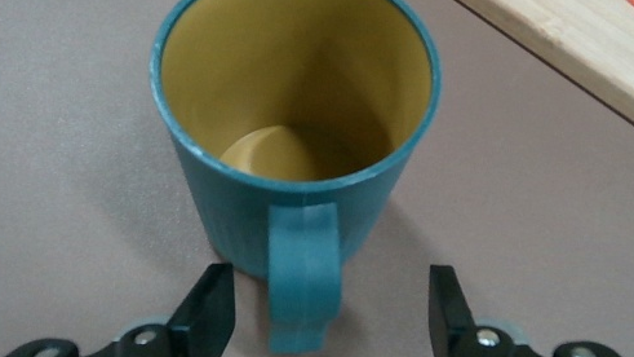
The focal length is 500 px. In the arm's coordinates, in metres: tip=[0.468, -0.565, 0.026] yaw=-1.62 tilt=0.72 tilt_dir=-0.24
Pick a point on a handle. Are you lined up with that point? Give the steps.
Handle: pixel (304, 239)
Spot straight below the gripper: (330, 306)
Error right in the image ≈ -0.012 m
Error up in the image ≈ 0.001 m
Image right, in the arm's axes = (cos(yaw), sin(yaw)) = (cos(-1.62), sin(-1.62)) = (-0.049, -0.999)
Image up, in the arm's axes = (-sin(yaw), cos(yaw)) = (0.999, -0.049)
Move = error right × image right + error up × image up = -0.012 × (-0.049, -0.999) + 0.001 × (0.999, -0.049) = (0.002, 0.012) m
New position = tip + move = (0.468, -0.565) + (0.002, 0.012) = (0.470, -0.553) m
Distance to move = √(0.002² + 0.012²) = 0.012 m
Lined up (within 0.02 m)? 0.012 < 0.02, so yes
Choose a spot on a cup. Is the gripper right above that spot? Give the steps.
Cup: pixel (296, 73)
Spot straight below the gripper: (330, 306)
Error right in the image ≈ -0.017 m
Error up in the image ≈ 0.086 m
Image right, in the arm's axes = (cos(yaw), sin(yaw)) = (cos(-1.62), sin(-1.62)) = (-0.049, -0.999)
Image up, in the arm's axes = (-sin(yaw), cos(yaw)) = (0.999, -0.049)
Move = error right × image right + error up × image up = -0.017 × (-0.049, -0.999) + 0.086 × (0.999, -0.049) = (0.087, 0.013) m
New position = tip + move = (0.468, -0.565) + (0.087, 0.013) = (0.555, -0.552) m
Distance to move = √(0.087² + 0.013²) = 0.088 m
Lined up (within 0.02 m)? 0.088 ≥ 0.02, so no
